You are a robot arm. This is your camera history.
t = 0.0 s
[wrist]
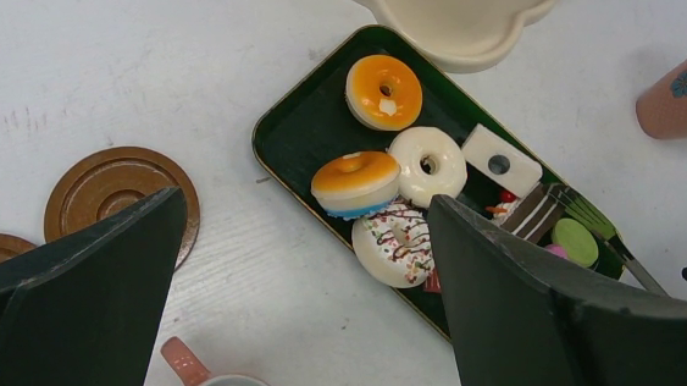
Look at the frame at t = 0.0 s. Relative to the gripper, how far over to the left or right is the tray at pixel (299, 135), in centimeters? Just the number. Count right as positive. -1.6
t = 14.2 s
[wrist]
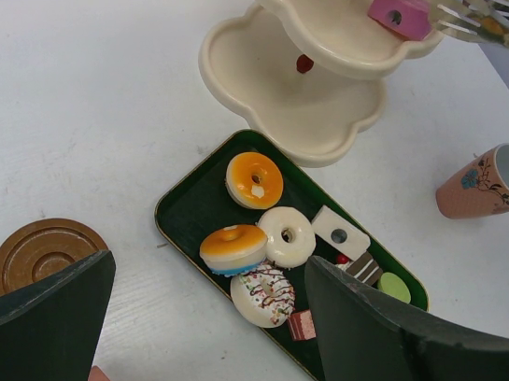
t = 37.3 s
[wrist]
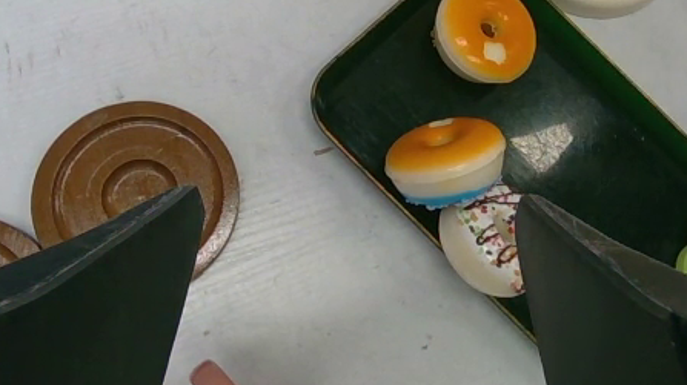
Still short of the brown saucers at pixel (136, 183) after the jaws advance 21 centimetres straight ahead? No.
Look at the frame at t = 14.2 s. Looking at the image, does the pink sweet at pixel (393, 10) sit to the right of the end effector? Yes.
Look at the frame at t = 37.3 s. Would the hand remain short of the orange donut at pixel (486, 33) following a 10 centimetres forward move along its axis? Yes.
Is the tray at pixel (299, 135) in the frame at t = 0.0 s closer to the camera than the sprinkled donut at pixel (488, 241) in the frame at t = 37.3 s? No.
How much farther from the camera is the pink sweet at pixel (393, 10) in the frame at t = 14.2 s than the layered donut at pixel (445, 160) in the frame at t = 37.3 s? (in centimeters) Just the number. 6.5
